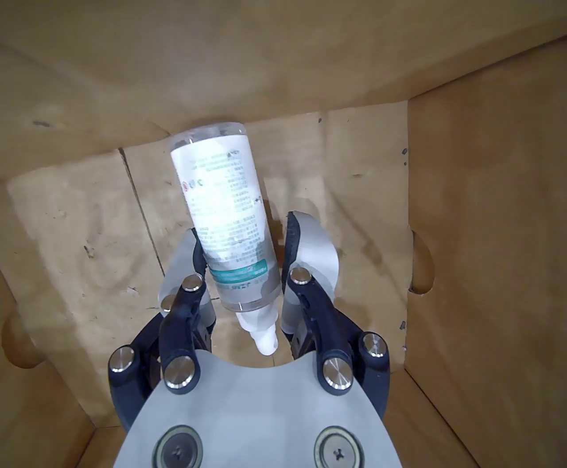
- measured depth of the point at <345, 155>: 5 inches
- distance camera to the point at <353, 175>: 5 inches
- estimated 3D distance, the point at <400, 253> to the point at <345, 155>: 3 inches
